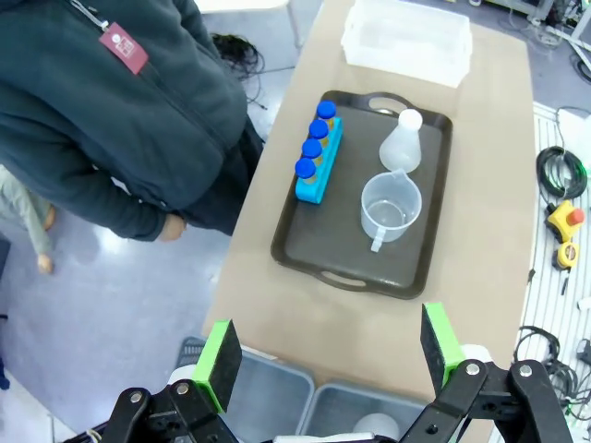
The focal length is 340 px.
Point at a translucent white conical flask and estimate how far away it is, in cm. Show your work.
Pixel: (401, 147)
Endpoints: (385, 140), (420, 141)
Size in the image = sqrt((420 - 385)^2 + (141 - 140)^2) = 35 px
Real size: about 6.3 cm
Depth = focal length * real size / size in the image = 340 * 6.3 / 35 = 61.2 cm
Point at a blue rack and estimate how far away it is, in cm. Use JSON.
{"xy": [308, 193], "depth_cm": 60.3}
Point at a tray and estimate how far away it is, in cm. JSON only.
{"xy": [320, 240], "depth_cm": 63.0}
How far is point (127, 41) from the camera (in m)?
0.415
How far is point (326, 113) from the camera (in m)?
0.571
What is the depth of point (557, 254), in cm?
66.0
